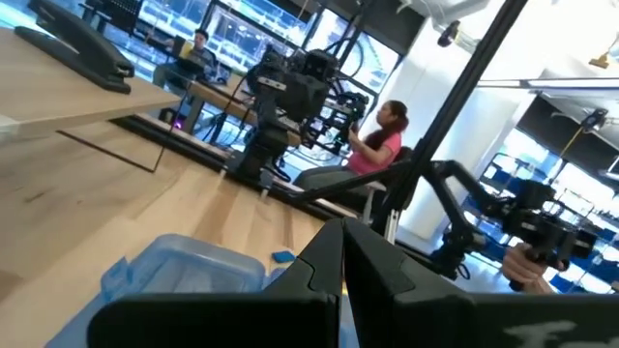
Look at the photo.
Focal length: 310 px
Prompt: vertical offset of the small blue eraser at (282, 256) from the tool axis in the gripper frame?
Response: down 9.8 in

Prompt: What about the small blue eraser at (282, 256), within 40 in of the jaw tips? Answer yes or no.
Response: yes

